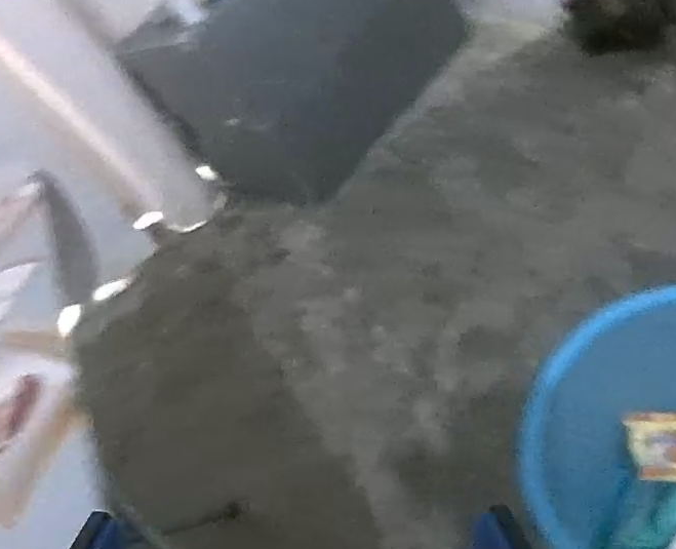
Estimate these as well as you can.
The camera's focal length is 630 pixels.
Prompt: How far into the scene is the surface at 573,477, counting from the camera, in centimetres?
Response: 46.6 cm

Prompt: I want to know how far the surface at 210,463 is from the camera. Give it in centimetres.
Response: 87.0 cm

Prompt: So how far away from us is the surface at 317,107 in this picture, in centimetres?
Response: 107.6 cm

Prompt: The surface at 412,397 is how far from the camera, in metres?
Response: 0.781 m

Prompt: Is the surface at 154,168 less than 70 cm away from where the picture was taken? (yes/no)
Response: no

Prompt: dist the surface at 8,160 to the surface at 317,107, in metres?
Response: 0.613 m

